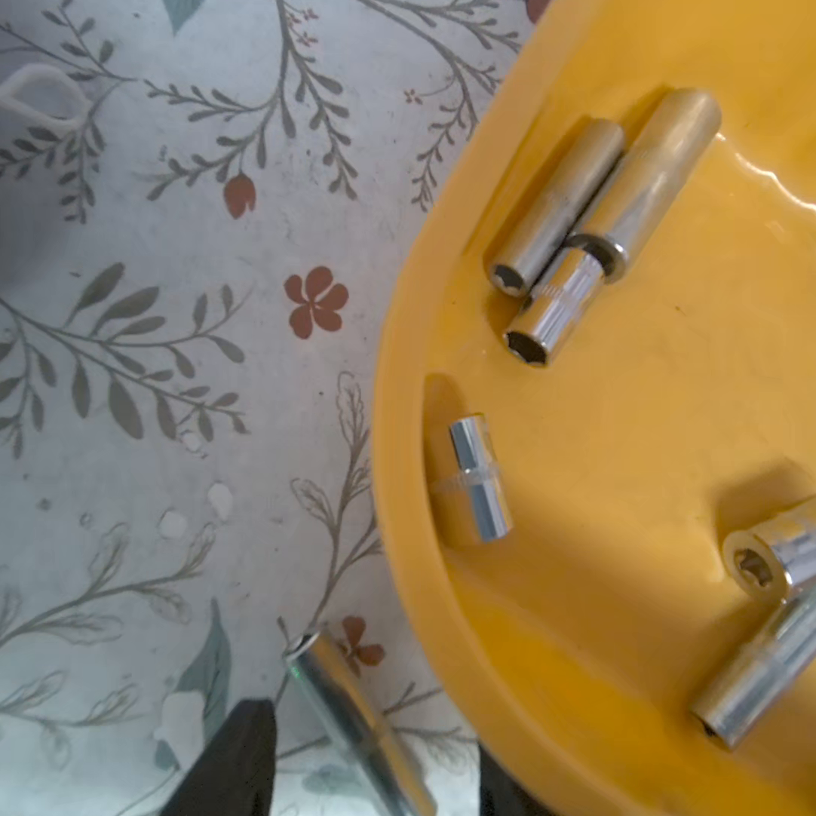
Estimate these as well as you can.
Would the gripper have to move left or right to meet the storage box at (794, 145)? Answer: The side of the gripper that the storage box at (794, 145) is on is the right.
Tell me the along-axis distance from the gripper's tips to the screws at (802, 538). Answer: Along where the gripper points, the separation between its tips and the screws at (802, 538) is 3.5 cm.
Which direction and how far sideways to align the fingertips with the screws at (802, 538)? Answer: The side-to-side move that centers the gripper on the screws at (802, 538) is 9.9 cm to the right.
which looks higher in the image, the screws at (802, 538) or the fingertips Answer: The screws at (802, 538) is higher in the image.
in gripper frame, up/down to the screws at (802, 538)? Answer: Looking through the wrist camera, the vertical separation between the gripper's forward line and the screws at (802, 538) is 1.4 cm up.
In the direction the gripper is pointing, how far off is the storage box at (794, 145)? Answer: The forward offset of the storage box at (794, 145) from the gripper's fingertips along the approach axis is 7.6 cm.
